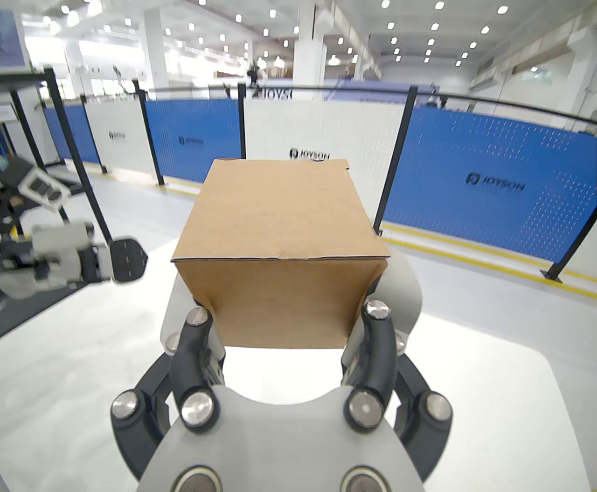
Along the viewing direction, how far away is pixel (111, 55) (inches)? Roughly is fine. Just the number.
154
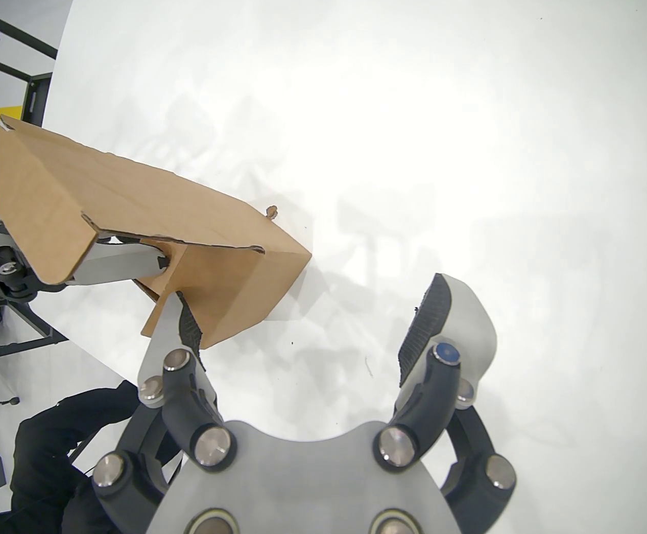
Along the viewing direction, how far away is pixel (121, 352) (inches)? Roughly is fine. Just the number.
11
